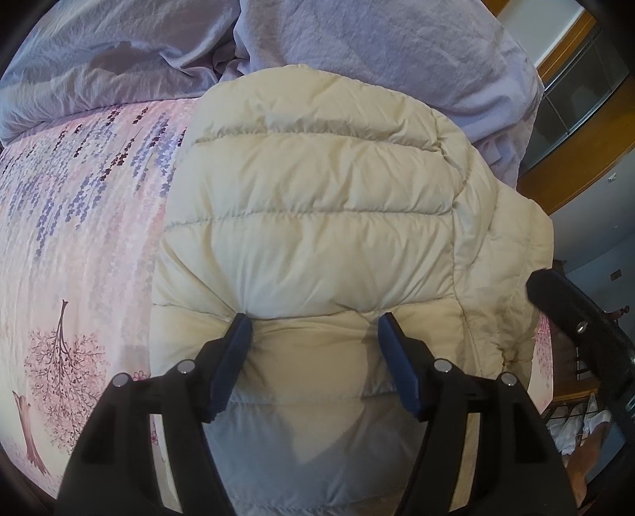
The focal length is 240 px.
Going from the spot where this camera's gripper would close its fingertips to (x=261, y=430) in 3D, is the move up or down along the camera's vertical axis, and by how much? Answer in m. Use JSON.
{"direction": "down", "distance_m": 0.044}

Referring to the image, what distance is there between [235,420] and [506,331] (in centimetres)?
16.1

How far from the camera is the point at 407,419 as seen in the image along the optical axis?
96mm

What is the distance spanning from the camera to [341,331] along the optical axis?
110mm

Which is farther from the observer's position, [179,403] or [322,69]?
[322,69]

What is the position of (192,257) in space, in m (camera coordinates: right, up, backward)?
(-0.059, 0.001, -0.106)

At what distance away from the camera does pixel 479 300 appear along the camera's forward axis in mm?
119

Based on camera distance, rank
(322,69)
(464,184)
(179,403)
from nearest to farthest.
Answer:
(179,403), (464,184), (322,69)

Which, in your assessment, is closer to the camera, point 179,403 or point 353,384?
point 179,403

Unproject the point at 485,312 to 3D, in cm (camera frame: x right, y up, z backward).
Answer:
(10.1, -3.1, -11.7)

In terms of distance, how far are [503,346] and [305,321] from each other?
12.7cm

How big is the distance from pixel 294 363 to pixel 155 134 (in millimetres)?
289

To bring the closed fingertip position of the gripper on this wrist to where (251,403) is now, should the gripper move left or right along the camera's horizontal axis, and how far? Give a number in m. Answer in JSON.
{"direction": "left", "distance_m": 0.030}

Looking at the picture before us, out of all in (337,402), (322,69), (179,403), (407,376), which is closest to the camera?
(179,403)

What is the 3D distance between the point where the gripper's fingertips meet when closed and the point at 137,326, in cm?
13.6

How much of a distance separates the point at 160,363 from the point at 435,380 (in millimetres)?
125

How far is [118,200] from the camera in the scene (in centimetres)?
17.5

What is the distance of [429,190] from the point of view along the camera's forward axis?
115mm

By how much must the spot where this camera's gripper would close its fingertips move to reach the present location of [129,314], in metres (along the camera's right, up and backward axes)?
(-0.145, -0.008, -0.014)

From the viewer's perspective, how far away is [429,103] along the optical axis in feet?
0.859

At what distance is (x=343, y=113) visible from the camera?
0.369 feet

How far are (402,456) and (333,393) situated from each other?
2.14 inches

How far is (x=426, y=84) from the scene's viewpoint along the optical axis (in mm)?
231

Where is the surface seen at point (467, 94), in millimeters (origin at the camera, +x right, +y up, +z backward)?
(211, 230, -232)

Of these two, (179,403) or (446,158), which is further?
(446,158)

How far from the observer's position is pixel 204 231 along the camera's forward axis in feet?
0.350

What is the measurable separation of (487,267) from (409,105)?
11.4 centimetres
